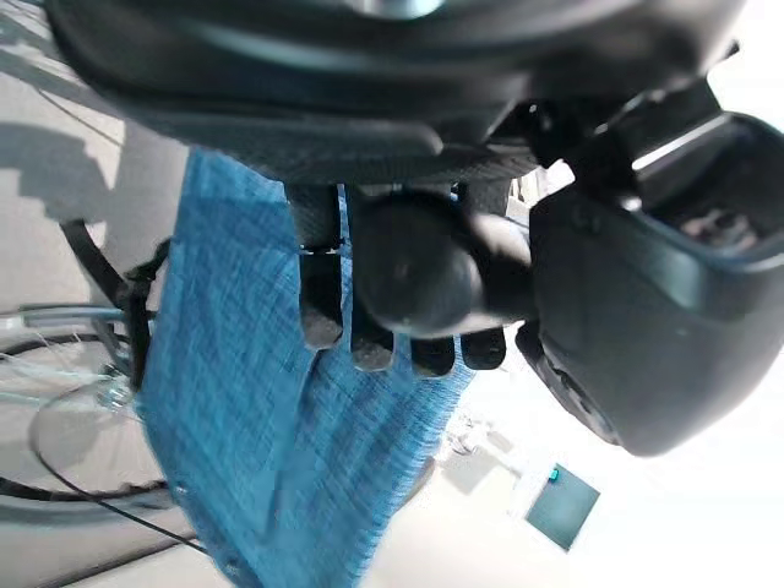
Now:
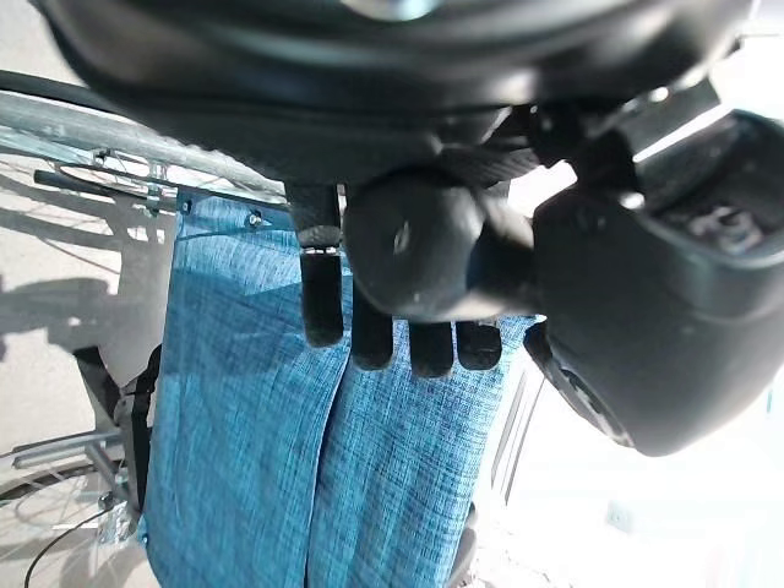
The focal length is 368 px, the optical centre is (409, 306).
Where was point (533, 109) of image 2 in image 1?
on the gripper
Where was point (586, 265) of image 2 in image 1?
on the gripper
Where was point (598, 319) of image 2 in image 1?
on the gripper
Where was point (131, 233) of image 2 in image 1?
hidden
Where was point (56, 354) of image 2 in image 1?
hidden
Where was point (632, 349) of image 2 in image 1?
on the gripper
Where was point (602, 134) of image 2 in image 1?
on the gripper
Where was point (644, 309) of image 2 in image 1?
on the gripper
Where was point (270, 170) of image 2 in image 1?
on the gripper
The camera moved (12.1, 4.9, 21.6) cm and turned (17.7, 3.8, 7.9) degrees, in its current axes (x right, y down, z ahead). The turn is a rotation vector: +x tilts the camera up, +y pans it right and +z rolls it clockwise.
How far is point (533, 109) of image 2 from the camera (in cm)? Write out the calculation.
Same point in image 1: it moves with the camera, so can't triangulate
Depth ≈ 6.2 cm
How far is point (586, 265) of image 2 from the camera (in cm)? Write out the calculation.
Same point in image 1: it moves with the camera, so can't triangulate
Depth ≈ 6.1 cm
